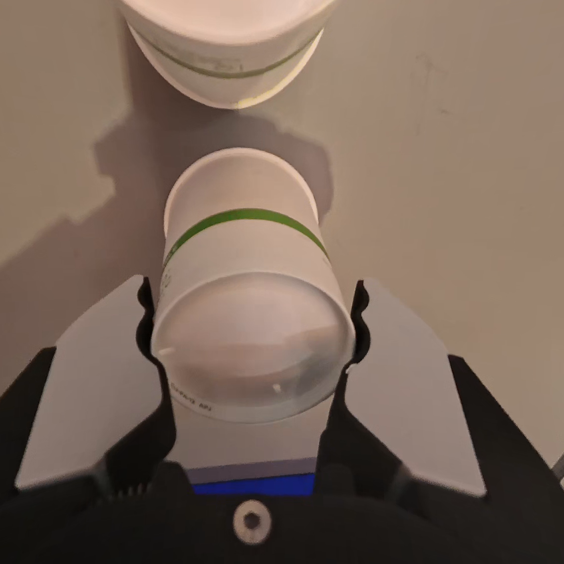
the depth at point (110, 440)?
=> 2.3 in.
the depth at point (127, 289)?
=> 4.2 in.
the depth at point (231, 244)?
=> 3.7 in.
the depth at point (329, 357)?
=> 4.1 in.
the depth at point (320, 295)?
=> 3.6 in.
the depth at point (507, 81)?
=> 6.9 in.
